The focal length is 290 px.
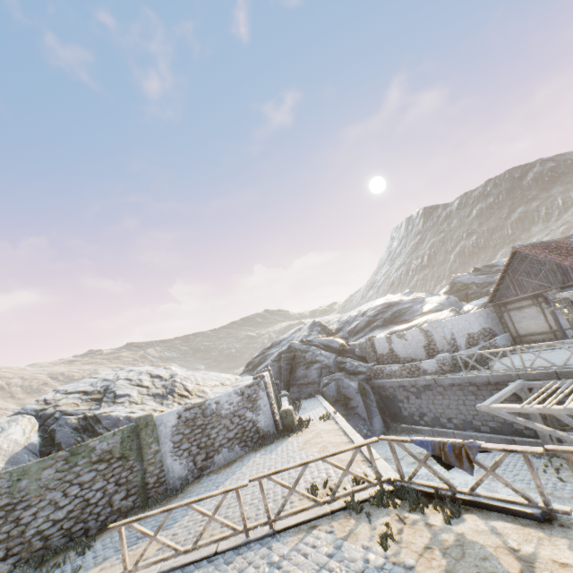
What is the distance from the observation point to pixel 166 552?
24.3 feet

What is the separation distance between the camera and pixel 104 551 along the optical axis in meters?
8.45

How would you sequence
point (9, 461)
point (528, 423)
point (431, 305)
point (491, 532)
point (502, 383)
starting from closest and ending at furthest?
point (491, 532), point (528, 423), point (9, 461), point (502, 383), point (431, 305)

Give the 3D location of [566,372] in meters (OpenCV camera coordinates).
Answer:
(11.58, 3.58, 11.86)

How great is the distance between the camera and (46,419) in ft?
51.9

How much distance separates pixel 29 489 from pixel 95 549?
300 centimetres

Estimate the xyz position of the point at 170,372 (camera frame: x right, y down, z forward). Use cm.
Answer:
(-967, 713, 2389)

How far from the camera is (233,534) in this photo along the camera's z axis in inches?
273

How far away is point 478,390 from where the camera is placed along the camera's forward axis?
49.8 ft

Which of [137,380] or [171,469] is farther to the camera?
[137,380]

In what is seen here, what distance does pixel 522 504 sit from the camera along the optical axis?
523 cm

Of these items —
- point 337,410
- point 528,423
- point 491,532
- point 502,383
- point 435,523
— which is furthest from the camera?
point 337,410

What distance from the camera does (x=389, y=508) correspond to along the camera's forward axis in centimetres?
649

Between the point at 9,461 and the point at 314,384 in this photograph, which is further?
the point at 314,384

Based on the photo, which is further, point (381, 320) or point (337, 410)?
point (381, 320)

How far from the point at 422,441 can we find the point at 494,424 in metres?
11.3

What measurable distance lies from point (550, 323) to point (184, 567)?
833 inches

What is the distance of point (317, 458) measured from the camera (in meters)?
7.34

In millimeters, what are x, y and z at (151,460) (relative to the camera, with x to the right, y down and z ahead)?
(-5372, 6942, 11422)

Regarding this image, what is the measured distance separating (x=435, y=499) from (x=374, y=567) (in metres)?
1.90

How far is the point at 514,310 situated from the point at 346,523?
18.3 meters

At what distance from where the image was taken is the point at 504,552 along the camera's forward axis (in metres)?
4.58

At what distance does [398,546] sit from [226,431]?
9.80 metres
